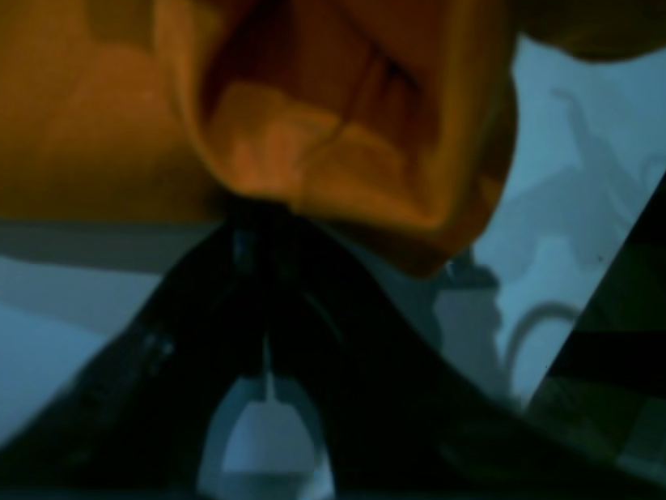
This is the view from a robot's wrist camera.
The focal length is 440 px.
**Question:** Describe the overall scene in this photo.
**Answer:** A dark gripper reaches in from the bottom toward a piece of folded or crumpled cloth. The cloth lies over a pale, flat surface marked by several shadows. The lighting is dim and the picture is somewhat blurry.

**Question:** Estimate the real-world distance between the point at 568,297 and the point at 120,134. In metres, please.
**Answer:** Just about 0.164 m.

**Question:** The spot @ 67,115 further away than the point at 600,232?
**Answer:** nope

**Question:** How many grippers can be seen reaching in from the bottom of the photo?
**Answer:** One gripper

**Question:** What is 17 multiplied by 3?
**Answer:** 17 multiplied by 3 is 51.

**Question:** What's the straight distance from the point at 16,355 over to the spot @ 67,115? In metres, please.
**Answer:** It's about 0.057 m.

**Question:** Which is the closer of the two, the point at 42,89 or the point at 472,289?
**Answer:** The point at 42,89 is closer.

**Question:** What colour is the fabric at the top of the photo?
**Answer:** The fabric is orange.

